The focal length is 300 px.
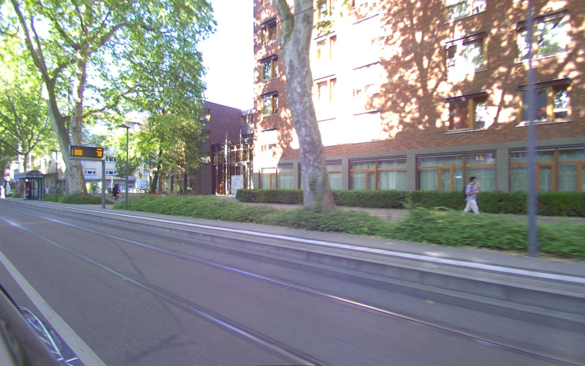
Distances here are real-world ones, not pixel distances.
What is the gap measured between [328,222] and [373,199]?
33.8 ft

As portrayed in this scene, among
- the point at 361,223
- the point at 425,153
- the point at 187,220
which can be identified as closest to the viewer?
the point at 361,223

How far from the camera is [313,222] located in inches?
330

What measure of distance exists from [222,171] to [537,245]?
132 ft

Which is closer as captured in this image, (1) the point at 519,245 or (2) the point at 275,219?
(1) the point at 519,245

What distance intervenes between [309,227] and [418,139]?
40.1 feet

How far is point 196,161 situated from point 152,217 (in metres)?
27.3

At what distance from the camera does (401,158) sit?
18588mm

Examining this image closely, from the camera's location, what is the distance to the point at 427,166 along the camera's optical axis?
58.9 feet

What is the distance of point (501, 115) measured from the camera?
597 inches

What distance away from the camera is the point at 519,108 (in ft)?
48.4

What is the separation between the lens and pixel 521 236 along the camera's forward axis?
5566mm

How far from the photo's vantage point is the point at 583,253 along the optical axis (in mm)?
4936

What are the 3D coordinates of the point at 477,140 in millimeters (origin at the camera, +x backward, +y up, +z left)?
(-15868, 2104, -9919)

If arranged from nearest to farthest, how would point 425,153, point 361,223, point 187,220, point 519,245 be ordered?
point 519,245, point 361,223, point 187,220, point 425,153

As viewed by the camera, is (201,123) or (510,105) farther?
(201,123)

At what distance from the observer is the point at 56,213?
55.9 feet

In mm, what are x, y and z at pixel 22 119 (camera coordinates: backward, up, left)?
(-37979, 7582, 33213)

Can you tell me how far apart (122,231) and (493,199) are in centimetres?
1547

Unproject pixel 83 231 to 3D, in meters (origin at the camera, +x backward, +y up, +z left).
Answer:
(-10.98, -1.72, 7.38)

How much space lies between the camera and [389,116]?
19.0 meters

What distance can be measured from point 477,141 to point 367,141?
6.20 m

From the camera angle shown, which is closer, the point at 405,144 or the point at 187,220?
the point at 187,220
